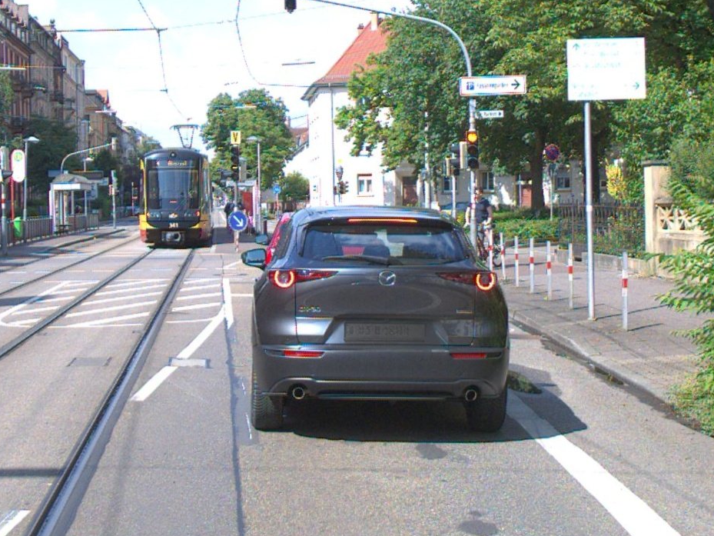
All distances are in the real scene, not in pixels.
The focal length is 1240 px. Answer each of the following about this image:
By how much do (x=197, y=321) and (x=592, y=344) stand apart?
17.7 feet

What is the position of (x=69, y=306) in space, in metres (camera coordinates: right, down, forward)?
(-4.53, 0.57, 19.46)

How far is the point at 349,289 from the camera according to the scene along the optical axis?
8082mm

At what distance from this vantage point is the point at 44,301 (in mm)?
20294

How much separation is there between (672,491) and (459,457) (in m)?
1.40

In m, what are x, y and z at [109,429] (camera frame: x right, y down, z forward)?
(-1.69, 1.05, 8.51)

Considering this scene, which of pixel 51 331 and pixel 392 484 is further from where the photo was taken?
pixel 51 331

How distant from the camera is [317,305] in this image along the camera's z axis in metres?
8.09

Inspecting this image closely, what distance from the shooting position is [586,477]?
7.39m

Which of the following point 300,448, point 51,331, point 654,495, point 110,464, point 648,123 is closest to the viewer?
point 654,495

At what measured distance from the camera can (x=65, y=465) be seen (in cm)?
737

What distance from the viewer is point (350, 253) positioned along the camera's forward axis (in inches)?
321

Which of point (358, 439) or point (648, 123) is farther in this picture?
point (648, 123)

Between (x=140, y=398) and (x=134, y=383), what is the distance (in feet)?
2.89

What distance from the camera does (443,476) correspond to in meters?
7.62

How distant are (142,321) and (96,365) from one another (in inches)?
182

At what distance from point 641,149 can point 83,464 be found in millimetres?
19347

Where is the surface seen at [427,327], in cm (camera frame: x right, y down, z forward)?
(47, 37, 828)

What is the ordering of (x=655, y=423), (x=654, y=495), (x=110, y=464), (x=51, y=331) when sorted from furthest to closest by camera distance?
(x=51, y=331)
(x=655, y=423)
(x=110, y=464)
(x=654, y=495)

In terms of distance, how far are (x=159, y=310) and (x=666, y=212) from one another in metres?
9.69

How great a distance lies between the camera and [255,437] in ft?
27.5

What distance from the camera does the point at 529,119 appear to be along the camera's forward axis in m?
48.3
